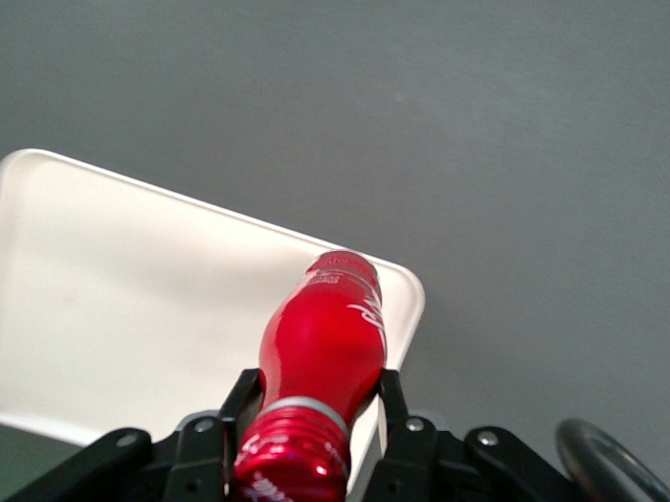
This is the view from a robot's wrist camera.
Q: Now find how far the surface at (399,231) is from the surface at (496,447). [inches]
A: 10.8 inches
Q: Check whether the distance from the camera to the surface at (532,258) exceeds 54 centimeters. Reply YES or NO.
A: NO
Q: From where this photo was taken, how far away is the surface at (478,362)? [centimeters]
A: 38.8 centimeters
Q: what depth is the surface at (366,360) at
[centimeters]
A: 14.0 centimeters
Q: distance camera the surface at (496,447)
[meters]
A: 0.095 meters
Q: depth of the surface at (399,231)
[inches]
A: 14.2 inches
